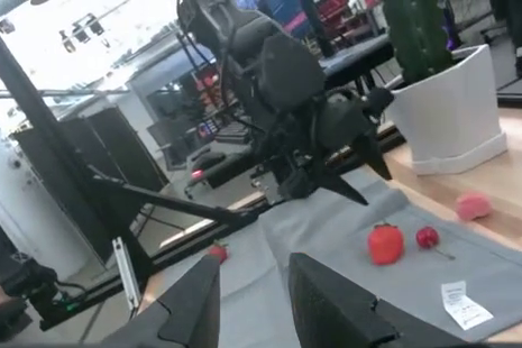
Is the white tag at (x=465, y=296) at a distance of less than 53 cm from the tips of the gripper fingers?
Yep
